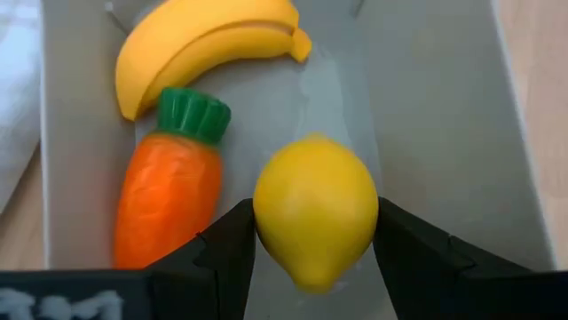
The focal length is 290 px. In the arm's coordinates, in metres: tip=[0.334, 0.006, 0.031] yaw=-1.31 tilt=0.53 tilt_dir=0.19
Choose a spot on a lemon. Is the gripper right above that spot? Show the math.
Lemon: at (316, 211)
Where the gripper would land: (313, 210)
Gap right in the image ≈ -0.003 m
Gap up in the image ≈ 0.000 m
Image right, in the arm's axes = (cos(yaw), sin(yaw)) = (cos(-1.31), sin(-1.31)) = (0.258, -0.966)
Image up, in the arm's axes = (-sin(yaw), cos(yaw)) = (0.966, 0.258)
Move = gap right * image right + gap up * image up = -0.003 * (0.258, -0.966) + 0.000 * (0.966, 0.258) = (-0.001, 0.003) m
Target = tip + move = (0.334, 0.006) + (-0.001, 0.003) = (0.333, 0.009) m
Distance to move = sqrt((-0.001)^2 + 0.003^2) = 0.003 m
Lined up (within 0.02 m)? 0.003 < 0.02, so yes
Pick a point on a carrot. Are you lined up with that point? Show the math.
Carrot: at (169, 196)
Where the gripper would land: (313, 210)
Gap right in the image ≈ -0.054 m
Gap up in the image ≈ 0.005 m
Image right, in the arm's axes = (cos(yaw), sin(yaw)) = (cos(-1.31), sin(-1.31)) = (0.258, -0.966)
Image up, in the arm's axes = (-sin(yaw), cos(yaw)) = (0.966, 0.258)
Move = gap right * image right + gap up * image up = -0.054 * (0.258, -0.966) + 0.005 * (0.966, 0.258) = (-0.009, 0.053) m
Target = tip + move = (0.334, 0.006) + (-0.009, 0.053) = (0.325, 0.059) m
Distance to move = sqrt((-0.009)^2 + 0.053^2) = 0.054 m
Lined up (within 0.02 m)? 0.054 >= 0.02, so no
